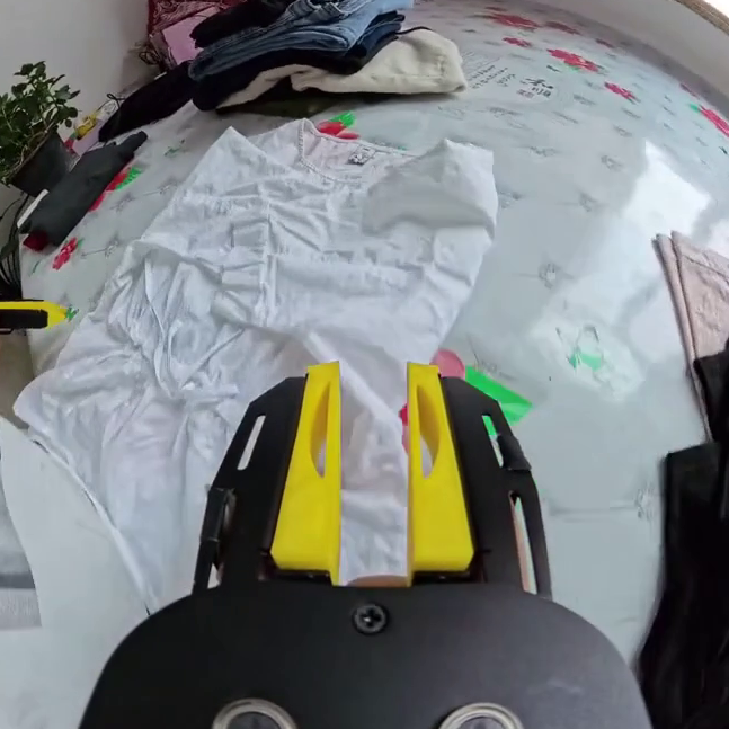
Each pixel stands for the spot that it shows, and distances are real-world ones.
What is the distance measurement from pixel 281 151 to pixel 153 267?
0.247m

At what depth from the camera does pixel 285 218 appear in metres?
0.351

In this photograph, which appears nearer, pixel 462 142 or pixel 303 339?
pixel 303 339

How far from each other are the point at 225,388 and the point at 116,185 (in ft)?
1.994

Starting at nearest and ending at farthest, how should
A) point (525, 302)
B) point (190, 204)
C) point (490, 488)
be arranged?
point (490, 488), point (525, 302), point (190, 204)

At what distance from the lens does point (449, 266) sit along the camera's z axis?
0.980 ft

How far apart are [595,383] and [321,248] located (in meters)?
0.301

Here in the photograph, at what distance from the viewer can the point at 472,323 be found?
27.5 cm

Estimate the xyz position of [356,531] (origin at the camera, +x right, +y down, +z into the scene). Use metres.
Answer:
(-0.005, 0.127, 0.222)

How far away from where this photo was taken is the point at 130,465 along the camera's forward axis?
0.263 m

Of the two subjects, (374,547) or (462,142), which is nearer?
(374,547)

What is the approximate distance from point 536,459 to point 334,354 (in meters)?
0.189

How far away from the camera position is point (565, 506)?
0.211 m

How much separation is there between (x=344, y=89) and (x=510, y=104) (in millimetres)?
281

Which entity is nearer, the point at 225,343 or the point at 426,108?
the point at 225,343

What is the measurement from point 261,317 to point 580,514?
0.335m

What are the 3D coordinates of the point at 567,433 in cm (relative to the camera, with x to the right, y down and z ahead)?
(17.0, 5.6, 23.1)

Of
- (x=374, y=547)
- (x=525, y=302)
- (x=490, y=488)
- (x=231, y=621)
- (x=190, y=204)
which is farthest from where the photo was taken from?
(x=190, y=204)

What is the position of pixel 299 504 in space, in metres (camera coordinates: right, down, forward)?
(-0.015, 0.032, 0.068)

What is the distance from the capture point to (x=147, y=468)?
0.855 feet

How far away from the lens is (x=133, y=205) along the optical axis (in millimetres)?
438

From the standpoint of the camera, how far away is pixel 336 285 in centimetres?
29.9

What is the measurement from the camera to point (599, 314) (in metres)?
0.261
